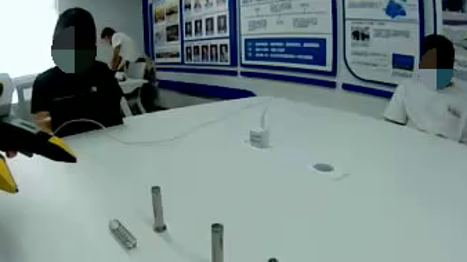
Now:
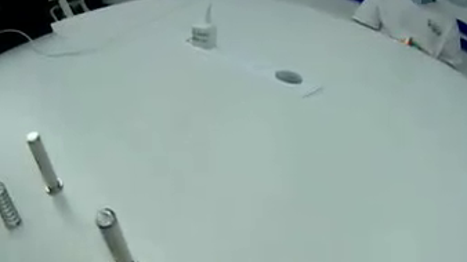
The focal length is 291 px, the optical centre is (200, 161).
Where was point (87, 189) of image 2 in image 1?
[186, 231]
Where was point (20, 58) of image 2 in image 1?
[98, 142]
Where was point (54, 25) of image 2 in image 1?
[125, 119]
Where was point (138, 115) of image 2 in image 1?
[216, 190]
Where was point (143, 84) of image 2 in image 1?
[216, 171]
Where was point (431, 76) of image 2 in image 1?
[444, 155]
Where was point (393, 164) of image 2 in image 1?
[400, 218]
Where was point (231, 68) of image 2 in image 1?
[281, 162]
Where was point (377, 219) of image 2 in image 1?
[386, 250]
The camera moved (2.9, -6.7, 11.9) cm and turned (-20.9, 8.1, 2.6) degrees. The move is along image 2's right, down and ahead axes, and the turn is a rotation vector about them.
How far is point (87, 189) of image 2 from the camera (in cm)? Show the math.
In image 1: (186, 231)
Lens distortion: too large to triangulate
Depth by eye ≈ 23.7 cm
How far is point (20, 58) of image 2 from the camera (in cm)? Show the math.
In image 1: (98, 142)
Lens distortion: too large to triangulate
Depth by eye ≈ 50.4 cm
